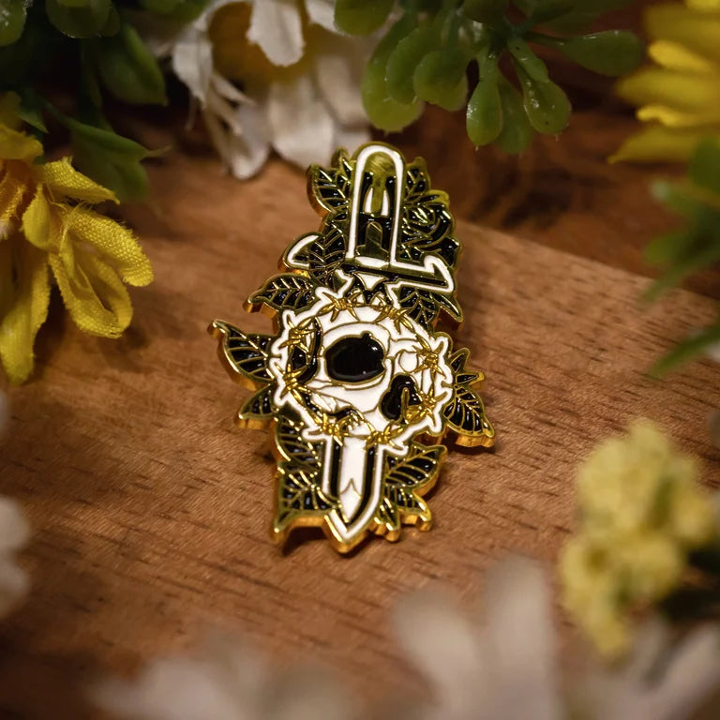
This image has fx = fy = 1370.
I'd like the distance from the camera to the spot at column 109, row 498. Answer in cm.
Relative to the camera, the spot at column 109, row 498 sits at a depth of 14.7 cm.
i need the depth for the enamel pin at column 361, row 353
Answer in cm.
From where the picture was taken, the enamel pin at column 361, row 353 is about 15.3 cm away.
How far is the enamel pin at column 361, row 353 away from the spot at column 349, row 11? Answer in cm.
The distance from the enamel pin at column 361, row 353 to the spot at column 349, row 11 is 4.0 cm.
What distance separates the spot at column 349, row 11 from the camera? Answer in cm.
The camera is separated from the spot at column 349, row 11 by 15.9 cm.
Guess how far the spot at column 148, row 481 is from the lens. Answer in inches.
From the lens, the spot at column 148, row 481 is about 5.8 in away.
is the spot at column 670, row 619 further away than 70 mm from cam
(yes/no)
yes
